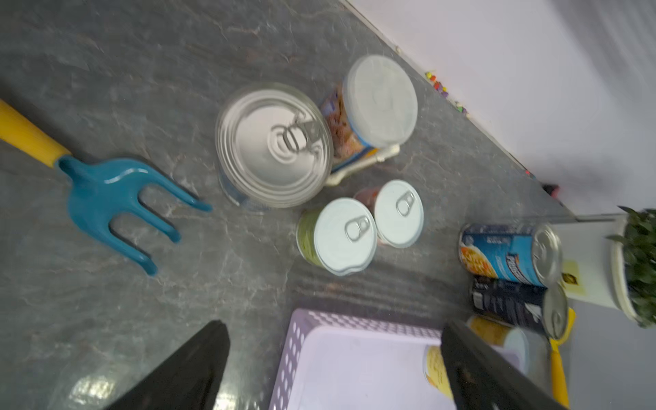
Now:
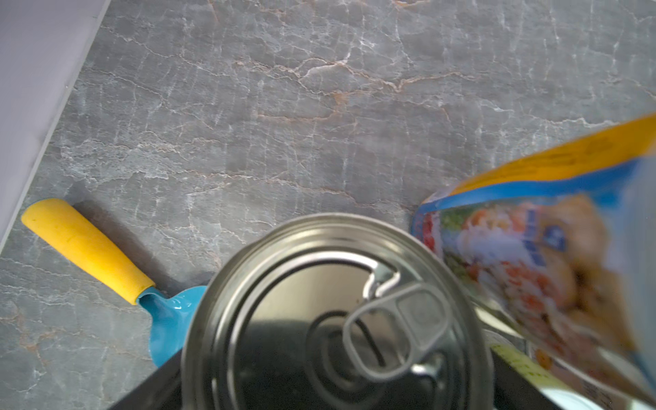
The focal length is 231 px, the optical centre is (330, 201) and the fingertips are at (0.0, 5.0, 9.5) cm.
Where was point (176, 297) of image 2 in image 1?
[98, 165]
